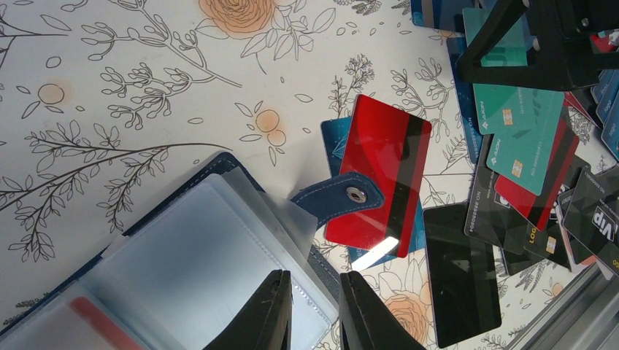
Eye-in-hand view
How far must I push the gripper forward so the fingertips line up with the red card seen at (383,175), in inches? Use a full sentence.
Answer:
The remaining forward travel before the fingers are even with the red card seen at (383,175) is 3.8 in.
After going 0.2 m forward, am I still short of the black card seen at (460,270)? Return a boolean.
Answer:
False
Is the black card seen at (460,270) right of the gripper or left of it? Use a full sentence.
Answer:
The black card seen at (460,270) is positioned to the gripper's right.
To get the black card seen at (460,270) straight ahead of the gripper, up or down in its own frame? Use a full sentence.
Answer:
In the gripper's own frame, the vertical direction toward the black card seen at (460,270) is down.
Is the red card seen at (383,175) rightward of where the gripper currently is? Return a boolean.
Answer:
True
